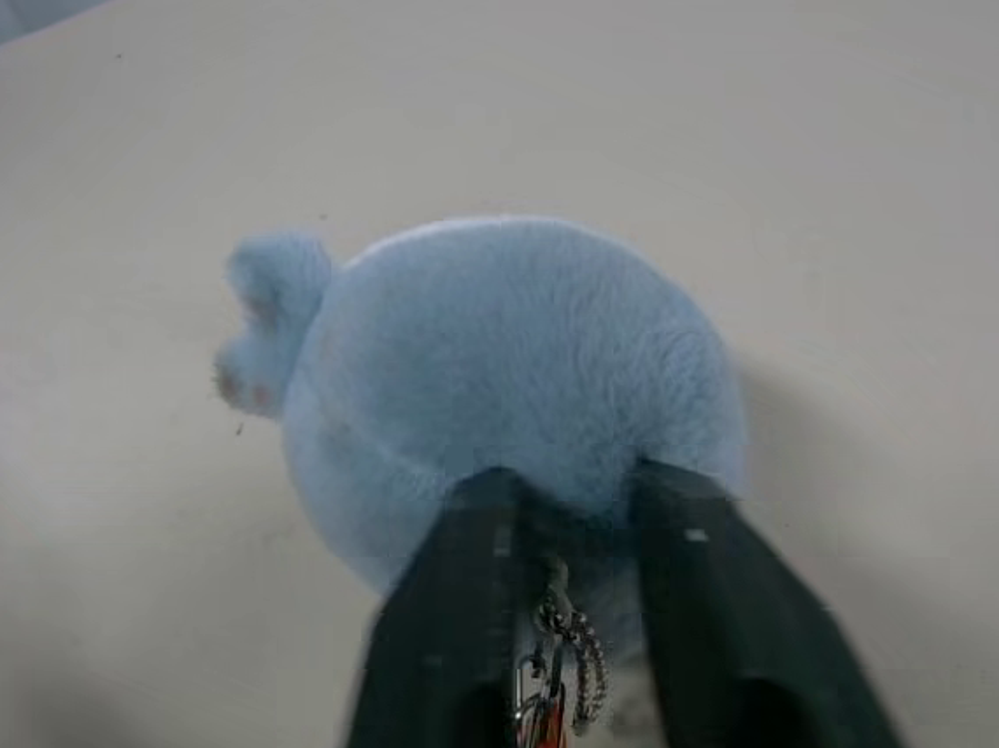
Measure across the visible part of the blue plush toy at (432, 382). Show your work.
Real size ≈ 6.6 cm
Endpoints: (282, 425), (695, 309)
Size in the image = √((695 - 282)² + (425 - 309)²) = 429 px
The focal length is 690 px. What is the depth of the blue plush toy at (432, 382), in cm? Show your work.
Distance from the camera = focal length × real size / size in the image = 690 × 6.6 / 429 = 10.6 cm
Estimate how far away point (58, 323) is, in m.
0.252
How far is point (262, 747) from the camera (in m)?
0.142
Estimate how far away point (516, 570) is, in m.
0.073
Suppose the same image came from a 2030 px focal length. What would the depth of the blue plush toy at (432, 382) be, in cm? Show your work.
Distance from the camera = focal length × real size / size in the image = 2030 × 6.6 / 429 = 31.2 cm
